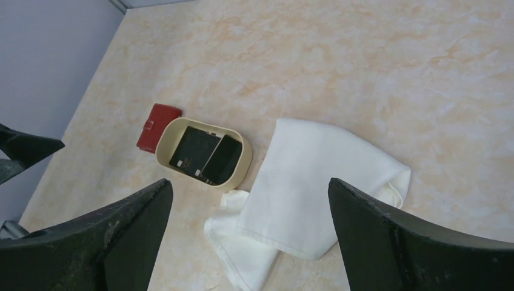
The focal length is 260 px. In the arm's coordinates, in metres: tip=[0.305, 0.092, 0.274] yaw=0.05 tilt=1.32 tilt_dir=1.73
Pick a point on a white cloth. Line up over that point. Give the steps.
White cloth: at (316, 153)
Going straight down, the gripper lands at: (324, 231)
Gap right in the picture ≈ 0.001 m
Gap up in the picture ≈ 0.109 m
Picture right, in the arm's axes = (cos(yaw), sin(yaw)) = (cos(0.05), sin(0.05)) = (0.999, 0.050)
Picture up, in the arm's axes = (-sin(yaw), cos(yaw)) = (-0.050, 0.999)
Move = gap right × picture right + gap up × picture up = 0.001 × (0.999, 0.050) + 0.109 × (-0.050, 0.999) = (-0.004, 0.109) m
Goal = tip + move = (0.305, 0.092) + (-0.004, 0.109) = (0.301, 0.201) m
Length of the move = √((-0.004)² + 0.109²) = 0.109 m
Lined up already (within 0.02 m)? 0.109 ≥ 0.02, so no
